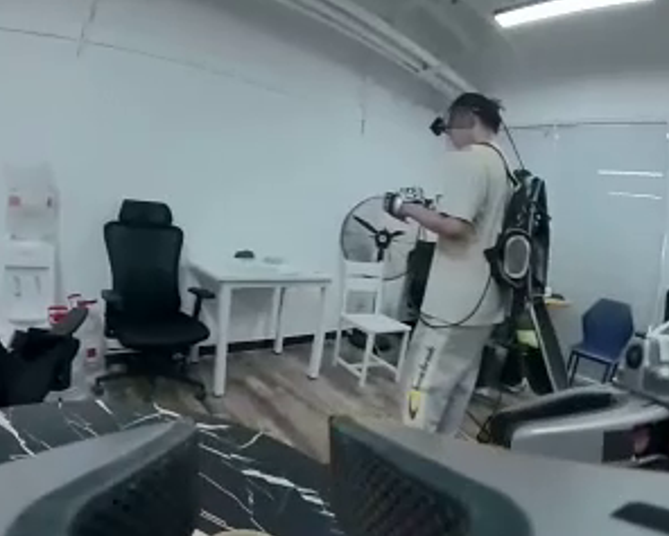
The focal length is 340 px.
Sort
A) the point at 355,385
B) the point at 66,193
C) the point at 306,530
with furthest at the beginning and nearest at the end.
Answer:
the point at 355,385 → the point at 66,193 → the point at 306,530

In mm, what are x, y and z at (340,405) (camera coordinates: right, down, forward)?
(53, 856, 2062)

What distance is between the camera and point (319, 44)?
106.89 inches

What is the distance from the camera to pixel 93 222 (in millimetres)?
1696

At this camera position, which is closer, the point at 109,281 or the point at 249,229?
the point at 109,281

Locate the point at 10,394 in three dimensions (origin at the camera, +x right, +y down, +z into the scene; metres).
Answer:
(-1.016, 0.431, 0.751)

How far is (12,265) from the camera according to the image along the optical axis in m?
1.266

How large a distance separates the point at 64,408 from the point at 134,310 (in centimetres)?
149.4

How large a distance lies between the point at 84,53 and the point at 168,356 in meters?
2.088

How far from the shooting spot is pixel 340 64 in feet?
9.508

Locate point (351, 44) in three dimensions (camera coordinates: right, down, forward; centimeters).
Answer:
(23.8, -215.2, 297.4)

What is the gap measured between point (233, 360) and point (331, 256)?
1.258 m

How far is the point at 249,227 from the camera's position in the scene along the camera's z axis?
2.459 meters

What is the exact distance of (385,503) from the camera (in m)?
0.072

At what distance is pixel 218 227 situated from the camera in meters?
2.282

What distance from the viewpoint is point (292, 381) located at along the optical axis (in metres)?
2.288

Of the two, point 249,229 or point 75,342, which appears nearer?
point 75,342

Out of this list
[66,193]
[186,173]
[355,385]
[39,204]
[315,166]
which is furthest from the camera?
[315,166]

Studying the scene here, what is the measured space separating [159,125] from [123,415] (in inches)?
77.68

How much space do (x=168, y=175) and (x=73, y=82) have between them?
0.842 m

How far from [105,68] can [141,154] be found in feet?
1.987

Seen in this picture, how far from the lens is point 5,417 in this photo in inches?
15.09
